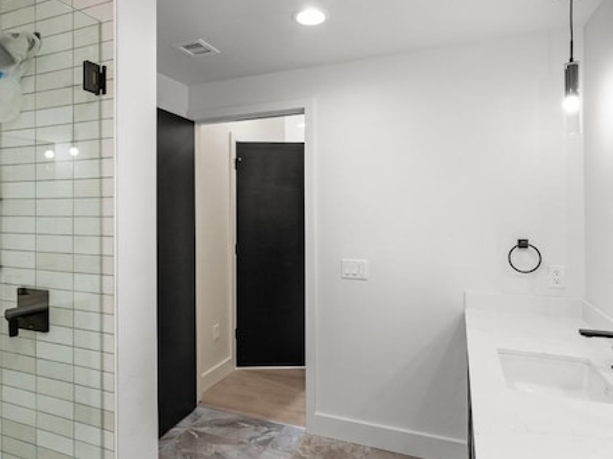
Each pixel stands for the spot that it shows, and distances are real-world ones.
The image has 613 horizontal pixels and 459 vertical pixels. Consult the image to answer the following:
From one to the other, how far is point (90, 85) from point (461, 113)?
1893 millimetres

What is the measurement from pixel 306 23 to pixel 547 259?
5.71 ft

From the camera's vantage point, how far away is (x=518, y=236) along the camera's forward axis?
228 centimetres

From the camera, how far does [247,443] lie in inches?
102

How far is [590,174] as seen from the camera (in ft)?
6.78

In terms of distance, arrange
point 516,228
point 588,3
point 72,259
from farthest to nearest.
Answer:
point 516,228 > point 588,3 > point 72,259

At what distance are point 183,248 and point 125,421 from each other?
162cm

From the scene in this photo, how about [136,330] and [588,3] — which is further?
[588,3]

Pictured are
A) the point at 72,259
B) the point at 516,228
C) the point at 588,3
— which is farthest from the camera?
the point at 516,228

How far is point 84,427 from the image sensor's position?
148cm

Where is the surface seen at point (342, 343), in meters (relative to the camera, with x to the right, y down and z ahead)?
(0.23, 0.72, 2.64)

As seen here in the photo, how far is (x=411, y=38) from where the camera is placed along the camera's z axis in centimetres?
227

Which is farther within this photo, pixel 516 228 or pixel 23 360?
pixel 516 228

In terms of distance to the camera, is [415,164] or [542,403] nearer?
[542,403]

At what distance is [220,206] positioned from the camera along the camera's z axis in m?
3.54

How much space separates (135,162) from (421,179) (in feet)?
5.29

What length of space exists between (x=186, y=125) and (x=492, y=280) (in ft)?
7.40

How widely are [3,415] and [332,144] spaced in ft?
7.00

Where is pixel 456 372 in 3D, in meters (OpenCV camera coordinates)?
(0.85, 0.82, 2.42)

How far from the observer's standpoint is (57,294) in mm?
1498

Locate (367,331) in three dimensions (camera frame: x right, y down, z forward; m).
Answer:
(0.37, 0.63, 2.58)

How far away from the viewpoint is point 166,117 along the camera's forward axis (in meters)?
2.73

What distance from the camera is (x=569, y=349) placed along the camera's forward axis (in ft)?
5.56
